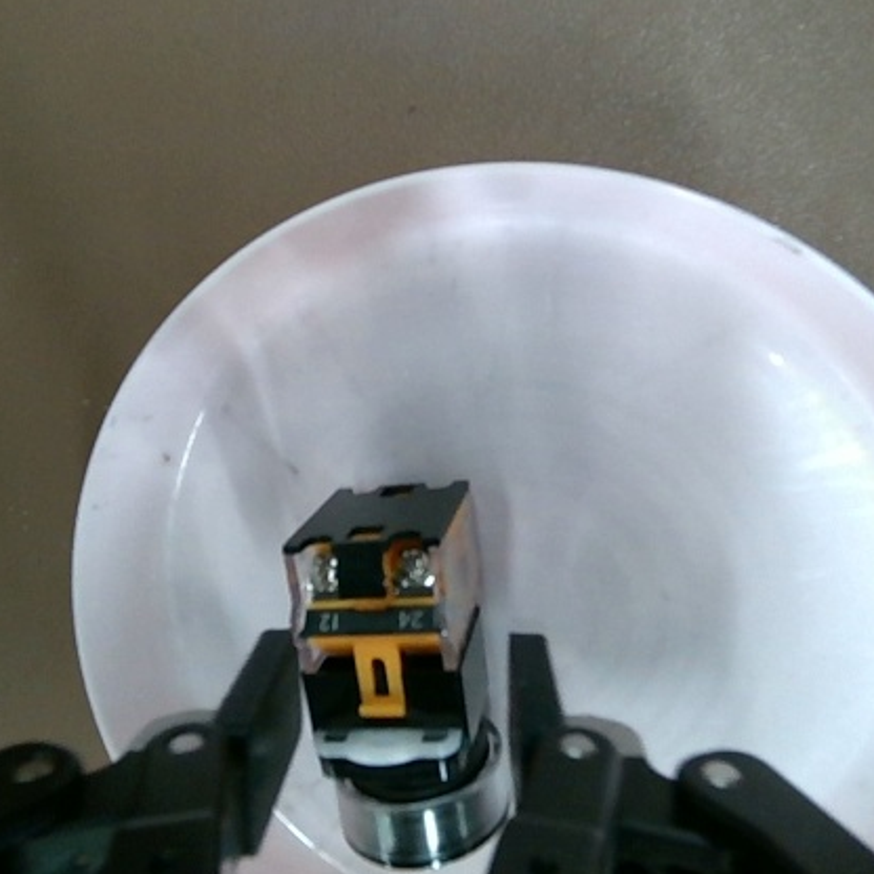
To center the gripper on the plate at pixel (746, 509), go left or right? Tell me briefly. Answer: Right, as far as I can tell.
I want to know how far the plate is from the camera. Tell me briefly. Answer: 15.7cm from the camera.
What up/down adjustment of the end effector, in its own frame, centers it on the plate? Tell me briefly. Answer: 3.6cm up in the tool frame.
